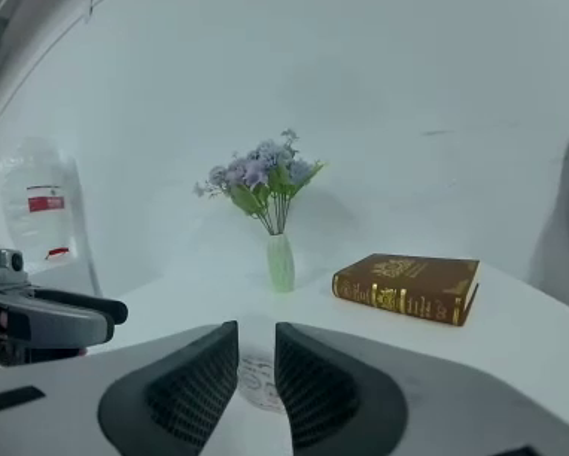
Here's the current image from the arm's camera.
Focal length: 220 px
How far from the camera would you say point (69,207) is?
28.2 inches, roughly.
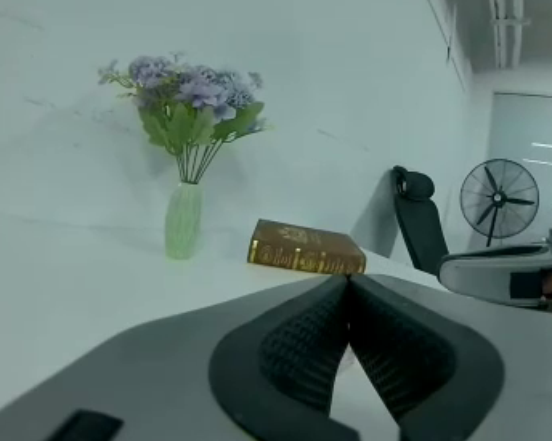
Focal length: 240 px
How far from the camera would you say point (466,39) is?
60.9 inches, roughly.
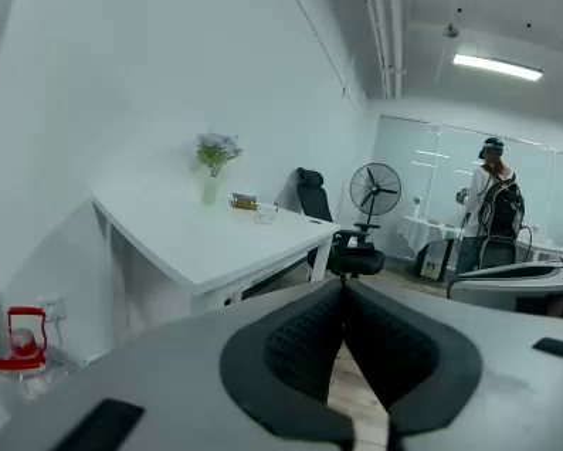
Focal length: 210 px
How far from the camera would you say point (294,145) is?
66.4 inches, roughly.
